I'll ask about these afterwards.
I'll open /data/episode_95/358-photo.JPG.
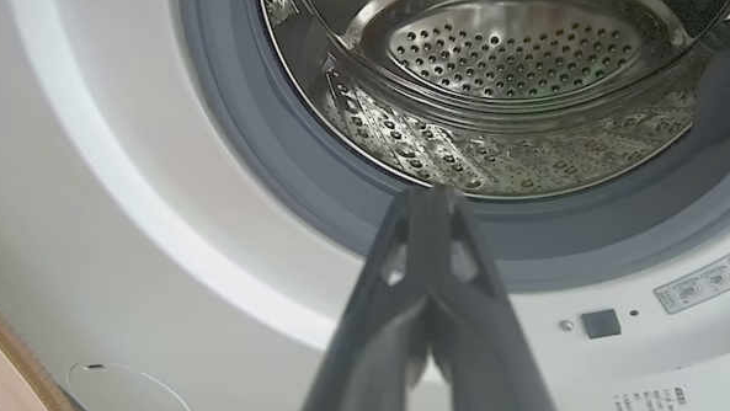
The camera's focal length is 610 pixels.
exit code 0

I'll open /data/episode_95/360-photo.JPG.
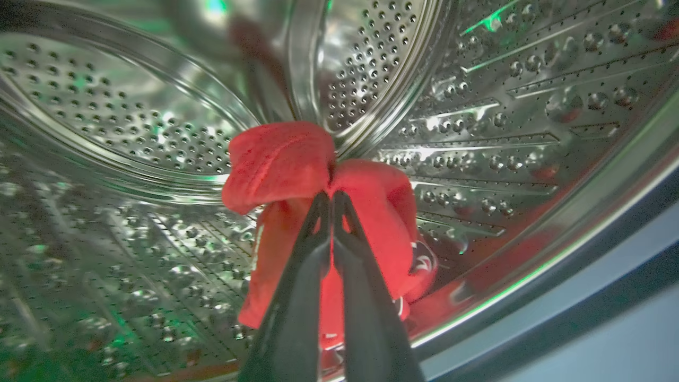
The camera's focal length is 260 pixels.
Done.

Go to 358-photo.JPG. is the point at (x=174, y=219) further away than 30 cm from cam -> yes
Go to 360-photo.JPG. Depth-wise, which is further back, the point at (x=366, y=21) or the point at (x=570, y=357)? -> the point at (x=366, y=21)
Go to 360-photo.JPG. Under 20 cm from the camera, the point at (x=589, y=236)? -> yes
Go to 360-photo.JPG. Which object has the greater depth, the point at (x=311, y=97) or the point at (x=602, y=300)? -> the point at (x=311, y=97)
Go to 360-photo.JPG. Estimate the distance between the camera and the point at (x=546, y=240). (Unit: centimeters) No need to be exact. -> about 16 cm
